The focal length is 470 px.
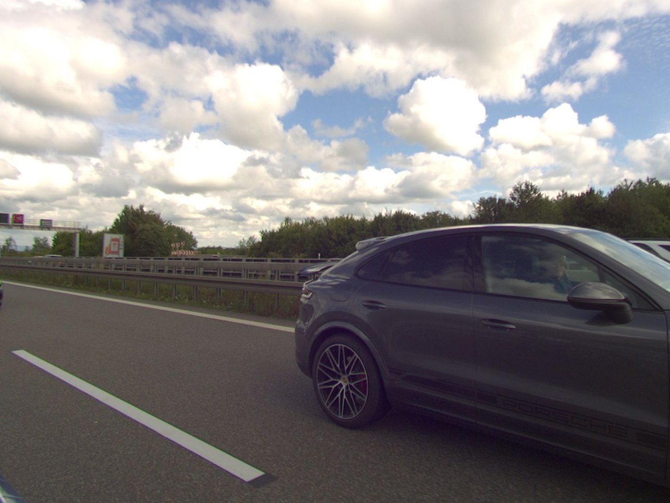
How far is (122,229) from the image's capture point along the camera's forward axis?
80.6m

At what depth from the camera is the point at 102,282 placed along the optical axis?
2057cm

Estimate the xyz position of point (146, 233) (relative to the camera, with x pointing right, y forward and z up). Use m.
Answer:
(-28.05, 71.87, 2.65)

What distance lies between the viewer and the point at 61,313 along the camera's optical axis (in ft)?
39.3

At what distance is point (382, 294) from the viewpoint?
18.6 feet

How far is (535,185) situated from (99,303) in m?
47.8

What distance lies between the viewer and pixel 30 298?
16420 mm

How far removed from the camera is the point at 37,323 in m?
10.4

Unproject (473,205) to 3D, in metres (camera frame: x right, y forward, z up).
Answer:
(16.74, 55.54, 5.35)

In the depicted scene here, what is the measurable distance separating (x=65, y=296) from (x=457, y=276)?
1596cm

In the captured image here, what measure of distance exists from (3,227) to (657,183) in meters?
102

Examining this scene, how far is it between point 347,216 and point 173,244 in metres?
29.4

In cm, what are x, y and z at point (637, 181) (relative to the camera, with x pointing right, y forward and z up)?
(4867, 7260, 1092)

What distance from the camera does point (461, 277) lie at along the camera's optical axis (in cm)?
492

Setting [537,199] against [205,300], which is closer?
[205,300]

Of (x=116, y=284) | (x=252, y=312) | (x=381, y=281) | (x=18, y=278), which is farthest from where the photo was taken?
(x=18, y=278)

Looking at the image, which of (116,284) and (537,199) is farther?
(537,199)

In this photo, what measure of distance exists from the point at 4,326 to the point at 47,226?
83060 millimetres

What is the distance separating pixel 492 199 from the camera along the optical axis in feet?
182

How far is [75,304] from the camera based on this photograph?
1433cm

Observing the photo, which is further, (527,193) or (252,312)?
(527,193)

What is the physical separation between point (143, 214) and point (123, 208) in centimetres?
573

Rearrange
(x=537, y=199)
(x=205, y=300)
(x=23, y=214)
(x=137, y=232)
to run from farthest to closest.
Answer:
(x=23, y=214) → (x=137, y=232) → (x=537, y=199) → (x=205, y=300)
